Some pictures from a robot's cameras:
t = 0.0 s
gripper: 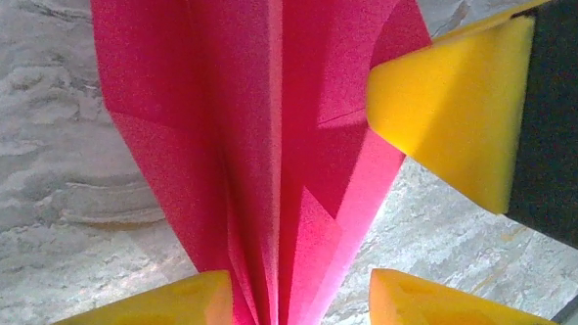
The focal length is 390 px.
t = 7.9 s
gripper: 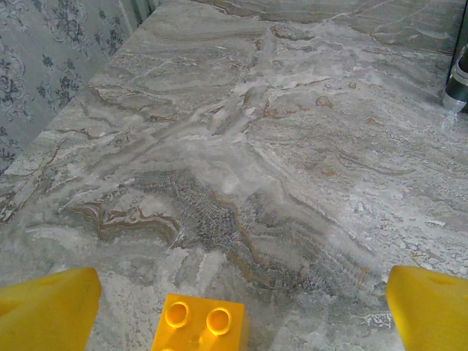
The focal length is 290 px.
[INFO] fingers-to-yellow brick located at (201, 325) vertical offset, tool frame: 1.0 in down.
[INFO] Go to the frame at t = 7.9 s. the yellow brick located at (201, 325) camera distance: 4.2 in.
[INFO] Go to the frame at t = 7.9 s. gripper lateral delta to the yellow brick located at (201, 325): 0.6 in left.
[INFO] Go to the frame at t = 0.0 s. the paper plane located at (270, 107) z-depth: 3.7 in.
